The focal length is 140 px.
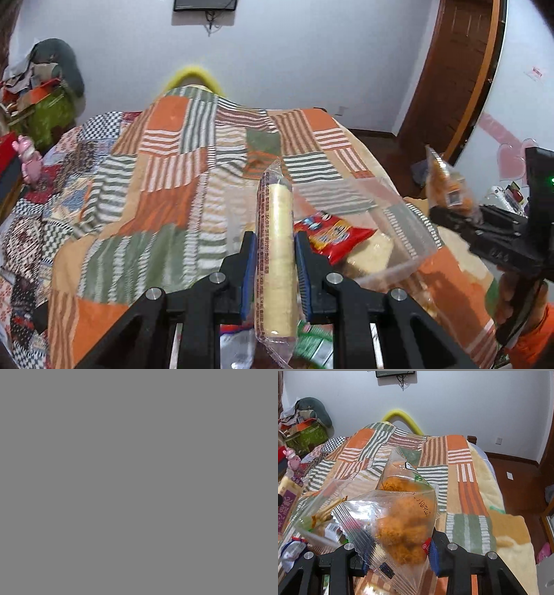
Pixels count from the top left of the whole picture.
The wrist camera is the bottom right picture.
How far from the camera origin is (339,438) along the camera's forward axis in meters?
0.916

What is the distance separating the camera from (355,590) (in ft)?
0.501

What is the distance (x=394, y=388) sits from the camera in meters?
1.175

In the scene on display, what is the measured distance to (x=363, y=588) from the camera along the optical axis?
15.7 centimetres

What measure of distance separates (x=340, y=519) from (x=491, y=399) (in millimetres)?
1678

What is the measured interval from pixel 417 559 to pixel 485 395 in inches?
64.25

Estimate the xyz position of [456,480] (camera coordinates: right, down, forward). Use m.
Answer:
(0.131, -0.008, 0.437)

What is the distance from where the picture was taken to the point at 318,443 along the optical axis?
131.7cm

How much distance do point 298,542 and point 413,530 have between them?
0.274 meters

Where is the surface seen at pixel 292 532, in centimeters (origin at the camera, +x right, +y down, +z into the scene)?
(-32.4, 13.2, 23.5)

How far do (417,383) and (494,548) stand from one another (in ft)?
4.816

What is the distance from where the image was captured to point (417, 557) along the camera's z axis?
0.081 metres

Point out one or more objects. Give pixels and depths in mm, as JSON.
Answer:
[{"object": "pink toy", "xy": [293, 460], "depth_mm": 749}]

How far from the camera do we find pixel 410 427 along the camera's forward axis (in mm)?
1454

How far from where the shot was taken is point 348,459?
0.599 metres

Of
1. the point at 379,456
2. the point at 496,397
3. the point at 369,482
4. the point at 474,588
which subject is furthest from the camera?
the point at 496,397

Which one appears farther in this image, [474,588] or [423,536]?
[474,588]
